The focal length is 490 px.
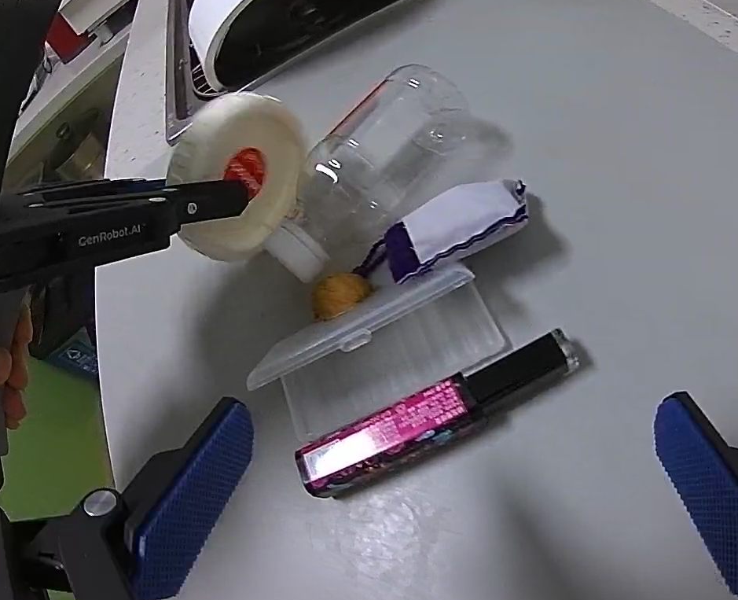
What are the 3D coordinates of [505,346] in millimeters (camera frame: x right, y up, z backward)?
(61, -21, -213)

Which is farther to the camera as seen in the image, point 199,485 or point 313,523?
point 313,523

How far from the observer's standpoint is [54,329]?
1.183 metres

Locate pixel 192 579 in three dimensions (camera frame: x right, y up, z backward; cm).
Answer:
(-10.1, -15.0, -21.9)

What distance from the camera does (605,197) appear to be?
225 millimetres

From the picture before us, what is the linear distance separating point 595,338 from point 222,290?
0.715ft

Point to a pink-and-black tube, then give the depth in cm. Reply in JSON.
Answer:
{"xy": [435, 413], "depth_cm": 19.0}

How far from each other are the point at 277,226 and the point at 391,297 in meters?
0.074

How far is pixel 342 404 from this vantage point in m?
0.231

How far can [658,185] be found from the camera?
21.5cm

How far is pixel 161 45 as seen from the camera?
22.90 inches

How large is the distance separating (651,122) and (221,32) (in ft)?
1.070

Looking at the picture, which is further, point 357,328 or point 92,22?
point 92,22

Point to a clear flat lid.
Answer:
[388,347]

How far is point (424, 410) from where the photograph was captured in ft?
0.632

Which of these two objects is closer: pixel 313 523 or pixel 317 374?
pixel 313 523

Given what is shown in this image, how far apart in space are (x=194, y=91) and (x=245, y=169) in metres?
0.319

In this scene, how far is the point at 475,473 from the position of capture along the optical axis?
0.193 metres

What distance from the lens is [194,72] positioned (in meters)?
0.490
